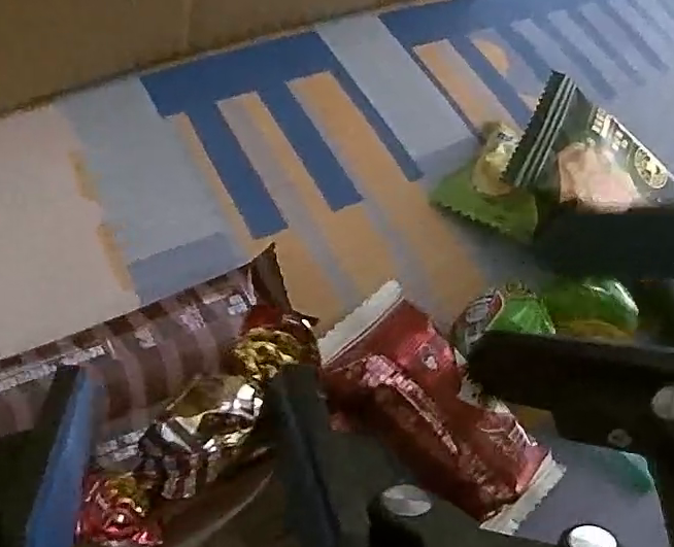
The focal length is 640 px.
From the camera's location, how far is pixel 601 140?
0.175 metres

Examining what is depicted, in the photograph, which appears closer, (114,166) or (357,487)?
(357,487)

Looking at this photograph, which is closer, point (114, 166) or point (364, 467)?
point (364, 467)

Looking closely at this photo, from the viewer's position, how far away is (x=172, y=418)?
0.109m

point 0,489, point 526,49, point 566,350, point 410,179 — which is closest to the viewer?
point 0,489

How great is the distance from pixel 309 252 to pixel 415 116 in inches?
2.37

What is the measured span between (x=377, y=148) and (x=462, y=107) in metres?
0.037

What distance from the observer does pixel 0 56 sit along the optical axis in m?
0.135

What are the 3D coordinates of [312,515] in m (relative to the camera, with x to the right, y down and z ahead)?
(-0.002, 0.034, 0.085)

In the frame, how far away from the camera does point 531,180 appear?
0.164 metres

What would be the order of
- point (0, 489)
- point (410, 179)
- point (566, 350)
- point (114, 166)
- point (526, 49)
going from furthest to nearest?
1. point (526, 49)
2. point (410, 179)
3. point (114, 166)
4. point (566, 350)
5. point (0, 489)

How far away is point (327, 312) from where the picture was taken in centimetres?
15.5

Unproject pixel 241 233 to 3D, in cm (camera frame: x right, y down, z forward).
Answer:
(-2.4, -1.0, 15.9)

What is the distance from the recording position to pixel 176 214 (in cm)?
15.6

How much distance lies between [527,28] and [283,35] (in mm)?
99

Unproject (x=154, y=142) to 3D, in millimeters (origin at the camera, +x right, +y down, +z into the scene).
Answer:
(-49, -36, 164)

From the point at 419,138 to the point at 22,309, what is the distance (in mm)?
122

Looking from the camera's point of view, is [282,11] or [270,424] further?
[282,11]

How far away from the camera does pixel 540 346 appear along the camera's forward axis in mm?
118

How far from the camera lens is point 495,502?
12.7 centimetres

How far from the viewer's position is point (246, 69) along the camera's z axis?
0.602 feet

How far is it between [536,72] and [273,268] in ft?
0.428

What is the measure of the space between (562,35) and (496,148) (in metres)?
0.092
